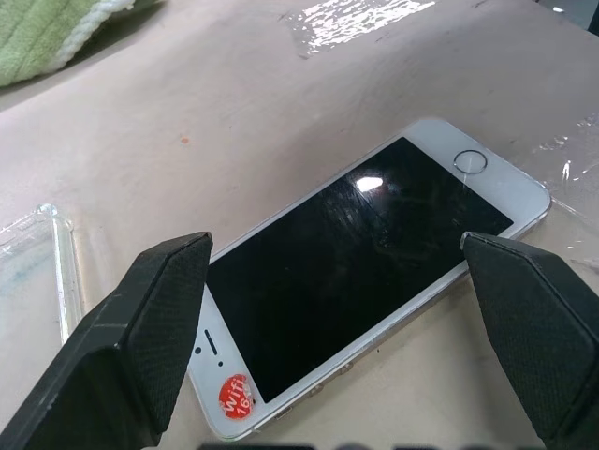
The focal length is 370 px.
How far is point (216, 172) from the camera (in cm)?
15.6
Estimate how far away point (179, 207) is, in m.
0.151
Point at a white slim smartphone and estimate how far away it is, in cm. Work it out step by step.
Position in the image: (369, 183)
Opposite edges: (191, 374), (500, 158)
Apparent size = sqrt((500 - 191)^2 + (374 - 158)^2) = 377 px
Actual size: about 11.9 cm
Distance = focal length * actual size / apparent size = 370 * 11.9 / 377 = 11.7 cm
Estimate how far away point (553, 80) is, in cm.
13.7
